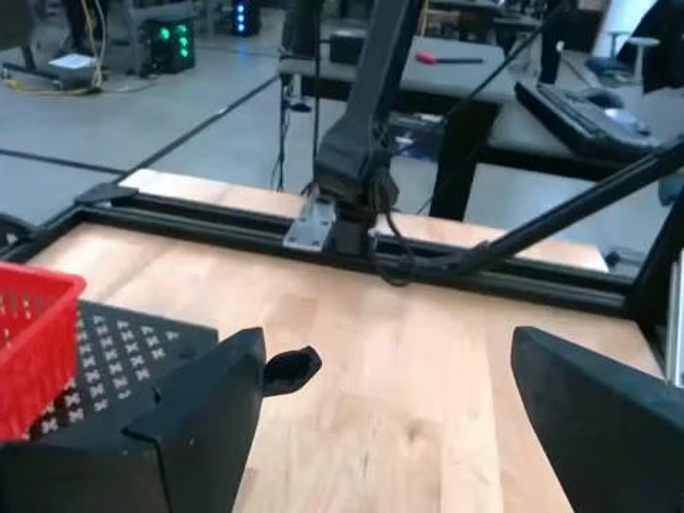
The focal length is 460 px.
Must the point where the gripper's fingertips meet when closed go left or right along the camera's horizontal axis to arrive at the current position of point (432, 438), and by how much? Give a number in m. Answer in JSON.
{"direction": "right", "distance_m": 0.065}

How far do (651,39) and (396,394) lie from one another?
13.860ft

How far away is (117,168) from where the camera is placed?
8.708 feet

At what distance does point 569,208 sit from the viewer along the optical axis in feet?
1.611

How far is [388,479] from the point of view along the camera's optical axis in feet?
1.153

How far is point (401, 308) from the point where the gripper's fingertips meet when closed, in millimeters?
423

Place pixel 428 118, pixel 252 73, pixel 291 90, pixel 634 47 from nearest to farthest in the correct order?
pixel 428 118
pixel 291 90
pixel 634 47
pixel 252 73

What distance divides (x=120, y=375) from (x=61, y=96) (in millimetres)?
4180

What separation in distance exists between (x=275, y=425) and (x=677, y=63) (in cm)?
425.7

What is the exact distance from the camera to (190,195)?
0.708 m

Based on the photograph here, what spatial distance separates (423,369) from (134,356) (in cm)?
28.2

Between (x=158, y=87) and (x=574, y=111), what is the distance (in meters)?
3.918

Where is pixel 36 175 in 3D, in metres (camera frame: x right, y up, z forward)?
(-1.655, 0.436, 2.505)

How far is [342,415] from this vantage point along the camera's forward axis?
0.398 metres

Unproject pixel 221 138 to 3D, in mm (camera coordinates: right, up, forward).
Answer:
(-825, 805, 3179)

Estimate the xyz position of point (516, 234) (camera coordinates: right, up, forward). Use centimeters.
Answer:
(19.9, 2.5, 52.1)

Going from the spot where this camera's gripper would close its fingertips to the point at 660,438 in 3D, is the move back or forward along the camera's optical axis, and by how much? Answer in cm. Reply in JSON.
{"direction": "back", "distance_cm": 4.7}

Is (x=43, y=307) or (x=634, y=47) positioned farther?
(x=634, y=47)

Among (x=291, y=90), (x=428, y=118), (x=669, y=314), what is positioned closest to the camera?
(x=669, y=314)

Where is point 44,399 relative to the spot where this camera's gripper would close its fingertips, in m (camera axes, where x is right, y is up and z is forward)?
(-0.151, -0.047, 0.107)

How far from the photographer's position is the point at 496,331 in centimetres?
50.7

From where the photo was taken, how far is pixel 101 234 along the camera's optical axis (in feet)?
1.975

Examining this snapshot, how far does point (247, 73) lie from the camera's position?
468.8 cm

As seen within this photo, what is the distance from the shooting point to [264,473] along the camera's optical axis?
34.7 centimetres

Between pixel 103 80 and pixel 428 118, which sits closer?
pixel 428 118

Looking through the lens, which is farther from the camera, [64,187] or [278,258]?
[64,187]

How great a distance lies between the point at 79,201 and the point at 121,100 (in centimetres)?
353.8
